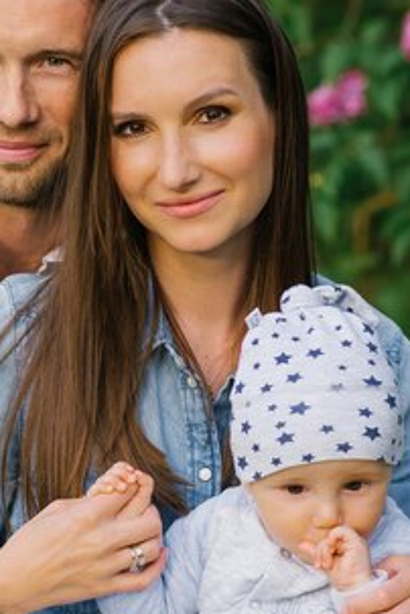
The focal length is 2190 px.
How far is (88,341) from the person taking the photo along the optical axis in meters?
3.17

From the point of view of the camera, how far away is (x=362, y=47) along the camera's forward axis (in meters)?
5.05

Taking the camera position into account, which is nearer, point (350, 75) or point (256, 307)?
point (256, 307)

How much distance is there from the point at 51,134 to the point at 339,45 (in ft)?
5.90

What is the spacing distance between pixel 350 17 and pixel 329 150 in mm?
573

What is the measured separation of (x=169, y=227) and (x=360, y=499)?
1.66 ft

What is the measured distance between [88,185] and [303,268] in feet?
1.22

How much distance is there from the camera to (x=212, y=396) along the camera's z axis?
3248 millimetres

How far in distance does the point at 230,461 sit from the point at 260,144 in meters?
0.47

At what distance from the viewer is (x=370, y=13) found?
5753 mm

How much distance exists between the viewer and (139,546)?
115 inches

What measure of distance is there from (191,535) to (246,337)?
290mm

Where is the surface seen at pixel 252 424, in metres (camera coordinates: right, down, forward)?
(0.06, 0.16, 2.91)

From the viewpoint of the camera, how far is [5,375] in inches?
124

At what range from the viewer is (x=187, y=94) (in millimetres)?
3090

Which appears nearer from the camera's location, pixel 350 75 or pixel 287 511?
pixel 287 511

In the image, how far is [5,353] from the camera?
316 centimetres

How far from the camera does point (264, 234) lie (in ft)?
10.9

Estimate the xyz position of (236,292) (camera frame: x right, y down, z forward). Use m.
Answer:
(0.05, -0.02, 3.32)

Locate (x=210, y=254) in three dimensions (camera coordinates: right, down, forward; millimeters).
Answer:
(8, -79, 3270)
